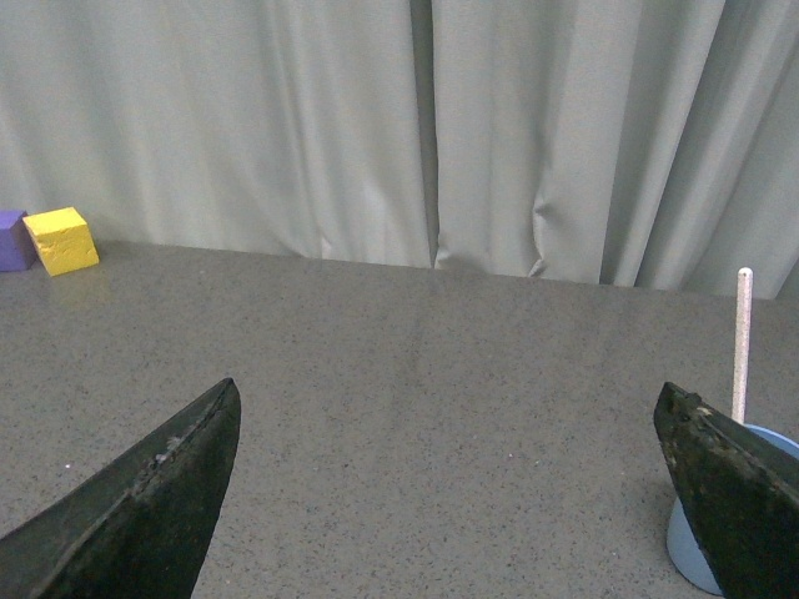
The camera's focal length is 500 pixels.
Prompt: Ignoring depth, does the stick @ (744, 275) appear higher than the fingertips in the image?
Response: yes

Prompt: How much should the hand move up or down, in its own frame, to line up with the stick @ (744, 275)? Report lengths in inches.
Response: down: 2.5 inches

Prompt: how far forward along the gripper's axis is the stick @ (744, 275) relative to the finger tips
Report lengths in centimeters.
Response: 18.2 centimeters

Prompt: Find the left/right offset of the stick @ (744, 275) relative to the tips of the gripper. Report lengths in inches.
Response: right: 7.6 inches

